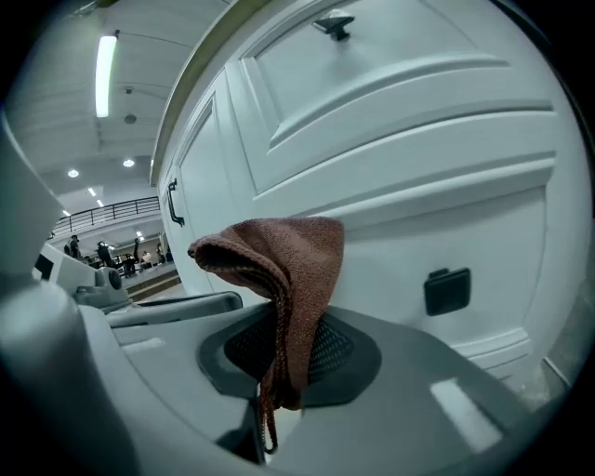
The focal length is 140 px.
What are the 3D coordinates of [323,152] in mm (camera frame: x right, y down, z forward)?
(19, -59, 91)

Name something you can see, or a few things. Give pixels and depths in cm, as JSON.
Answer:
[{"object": "cloth", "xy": [283, 269], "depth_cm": 8.5}]

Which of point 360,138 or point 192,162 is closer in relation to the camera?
point 360,138

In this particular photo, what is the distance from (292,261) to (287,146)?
93 mm

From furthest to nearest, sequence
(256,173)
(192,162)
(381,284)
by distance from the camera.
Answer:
(192,162) → (256,173) → (381,284)

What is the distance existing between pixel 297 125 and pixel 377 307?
0.163 metres

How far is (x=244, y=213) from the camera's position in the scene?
0.153 m

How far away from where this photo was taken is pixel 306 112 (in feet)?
0.299

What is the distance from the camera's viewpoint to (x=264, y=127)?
11.4cm

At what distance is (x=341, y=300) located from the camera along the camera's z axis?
11.6 cm

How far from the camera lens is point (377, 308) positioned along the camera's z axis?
99 millimetres

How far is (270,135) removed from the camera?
11.3 centimetres

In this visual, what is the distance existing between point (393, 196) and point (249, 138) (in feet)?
0.468

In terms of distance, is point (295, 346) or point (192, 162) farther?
point (192, 162)

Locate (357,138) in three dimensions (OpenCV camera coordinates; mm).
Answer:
(39, -62, 77)

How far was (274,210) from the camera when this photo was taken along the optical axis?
123mm

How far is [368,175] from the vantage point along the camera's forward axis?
78 millimetres

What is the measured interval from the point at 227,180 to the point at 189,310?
0.482 feet
